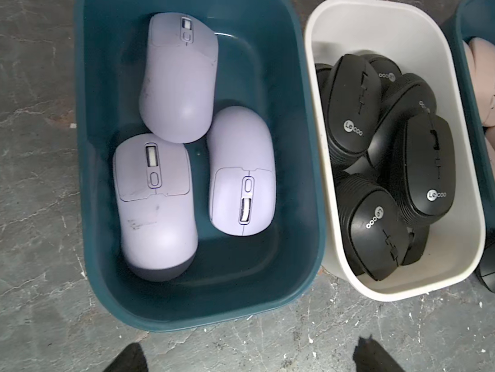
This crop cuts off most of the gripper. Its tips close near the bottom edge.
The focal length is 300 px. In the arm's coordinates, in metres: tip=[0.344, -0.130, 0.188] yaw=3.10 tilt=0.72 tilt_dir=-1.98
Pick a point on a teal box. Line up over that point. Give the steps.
Teal box: pixel (195, 308)
Going straight down, the gripper lands at: (197, 301)
Gap right in the image ≈ -0.002 m
Gap up in the image ≈ -0.003 m
Image right, in the arm's axes = (cos(yaw), sin(yaw)) = (cos(3.10), sin(3.10)) = (-0.999, 0.042)
Image up, in the arm's axes = (-sin(yaw), cos(yaw)) = (-0.042, -0.999)
Move = gap right * image right + gap up * image up = -0.002 * (-0.999, 0.042) + (-0.003) * (-0.042, -0.999) = (0.002, 0.003) m
Target = tip + move = (0.344, -0.130) + (0.002, 0.003) = (0.346, -0.127) m
Distance to move = sqrt(0.002^2 + 0.003^2) = 0.004 m
Lined up before the move (within 0.02 m)? 0.004 < 0.02, so yes
